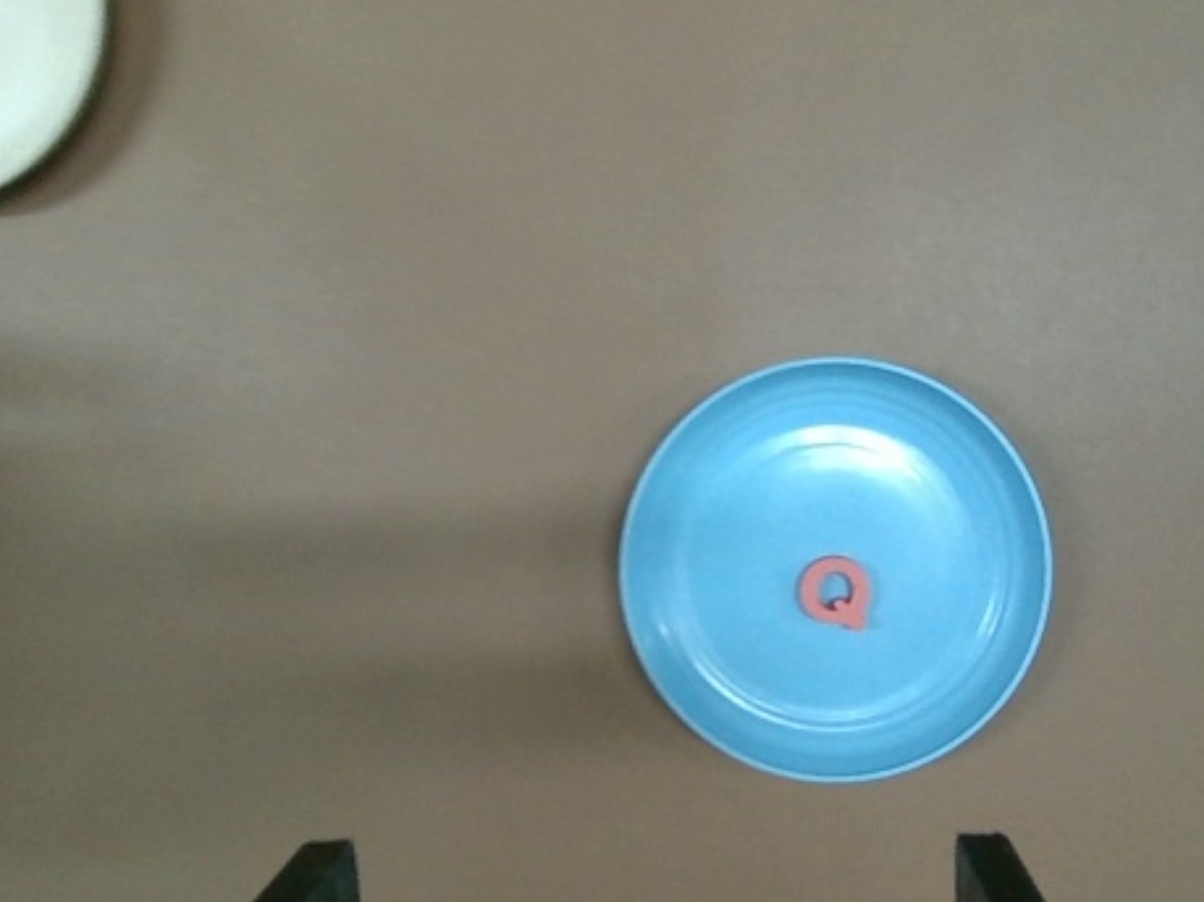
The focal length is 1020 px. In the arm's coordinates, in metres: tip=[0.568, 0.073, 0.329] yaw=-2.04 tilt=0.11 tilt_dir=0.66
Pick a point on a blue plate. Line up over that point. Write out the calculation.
Blue plate: at (840, 557)
Spot straight below the gripper: (764, 557)
Offset right in the picture ≈ 0.037 m
Offset up in the picture ≈ 0.001 m
Picture right, in the arm's axes = (cos(yaw), sin(yaw)) = (cos(-2.04), sin(-2.04)) = (-0.452, -0.892)
Picture up, in the arm's axes = (-sin(yaw), cos(yaw)) = (0.892, -0.452)
Move = offset right * picture right + offset up * picture up = 0.037 * (-0.452, -0.892) + 0.001 * (0.892, -0.452) = (-0.016, -0.033) m
Goal = tip + move = (0.568, 0.073) + (-0.016, -0.033) = (0.552, 0.040) m
Length of the move = sqrt((-0.016)^2 + (-0.033)^2) = 0.037 m
Lined up before the move (within 0.02 m)? 0.037 >= 0.02, so no
